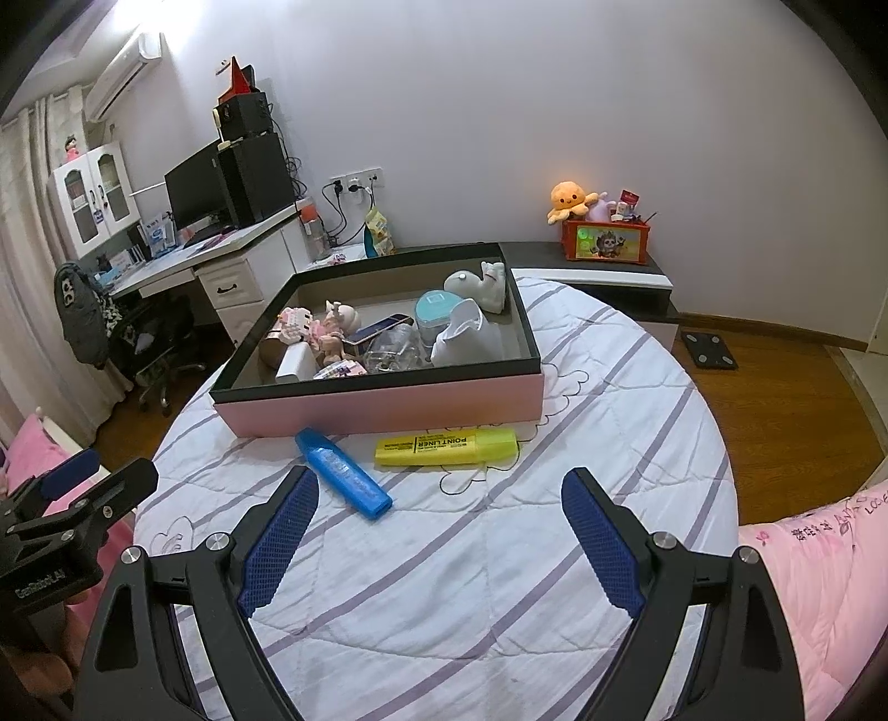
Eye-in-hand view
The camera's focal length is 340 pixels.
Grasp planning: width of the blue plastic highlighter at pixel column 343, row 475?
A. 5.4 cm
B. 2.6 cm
B
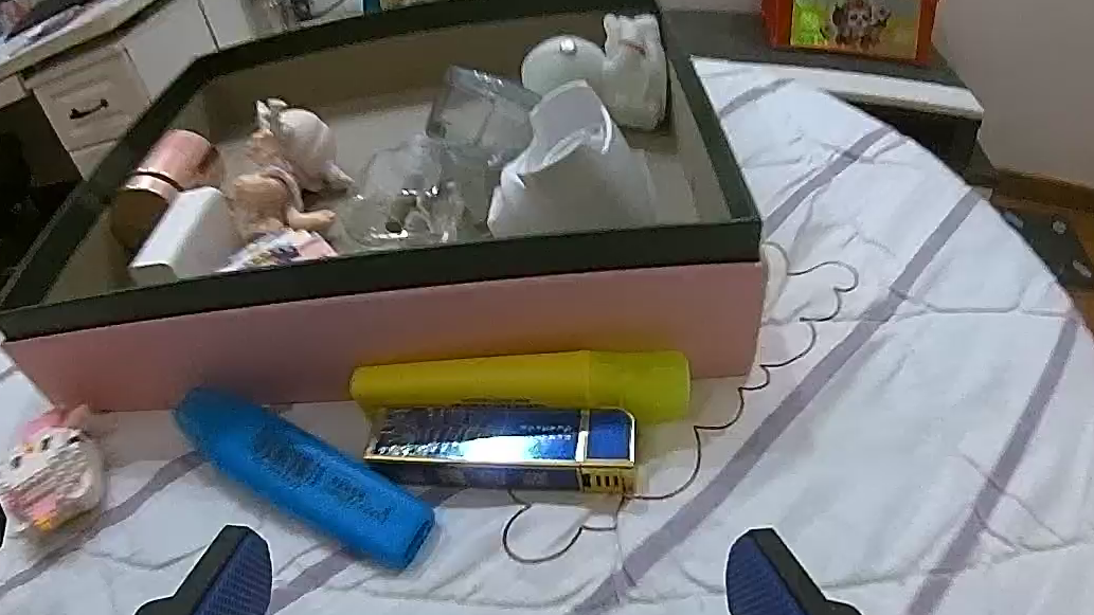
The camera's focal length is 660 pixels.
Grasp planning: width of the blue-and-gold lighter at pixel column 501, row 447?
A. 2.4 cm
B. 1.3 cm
A
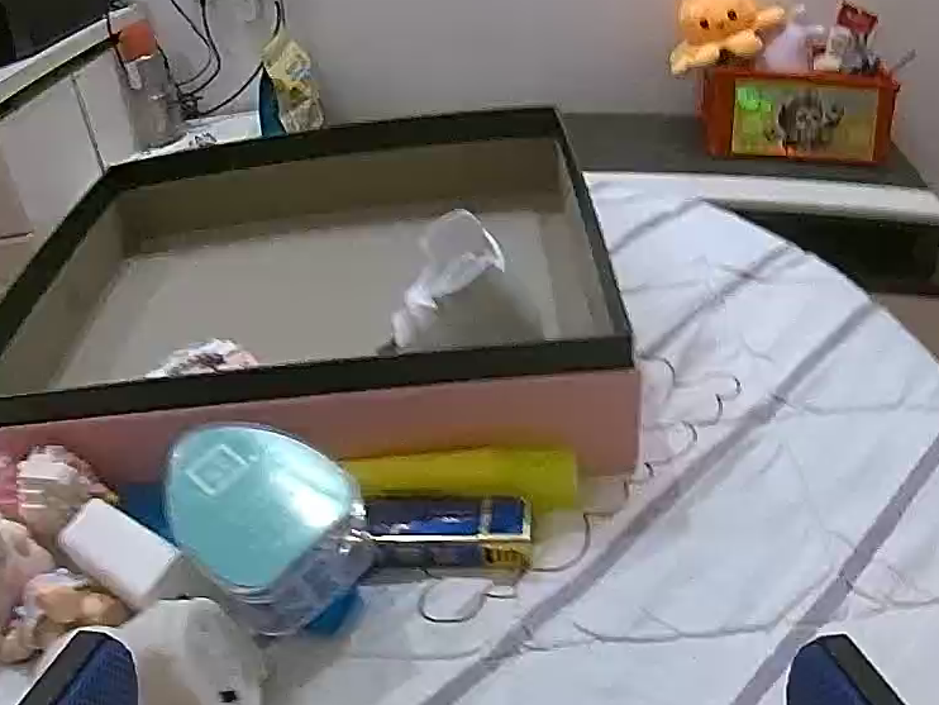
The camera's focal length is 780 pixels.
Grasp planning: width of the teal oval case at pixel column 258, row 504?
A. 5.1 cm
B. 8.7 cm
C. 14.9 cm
A
